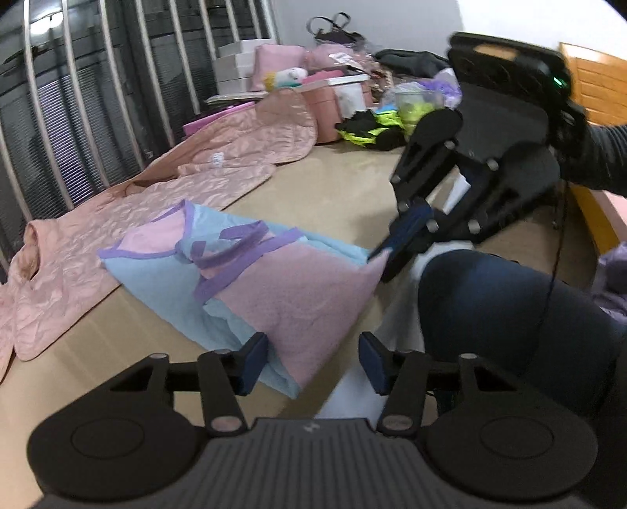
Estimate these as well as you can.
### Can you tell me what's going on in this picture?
A black gripper is holding the edge of a pink and light blue cloth item with purple trim on a beige surface, with a pink quilted cover and a pile of assorted belongings behind it.

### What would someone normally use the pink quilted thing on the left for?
It looks like a quilted blanket or cover, normally used for keeping warm or covering a bed.

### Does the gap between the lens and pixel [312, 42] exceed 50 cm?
Yes.

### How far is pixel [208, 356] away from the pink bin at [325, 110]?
63.4 cm.

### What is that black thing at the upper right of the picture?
It is a black mechanical gripper with jointed fingers.

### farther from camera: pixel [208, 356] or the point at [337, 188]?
The point at [337, 188].

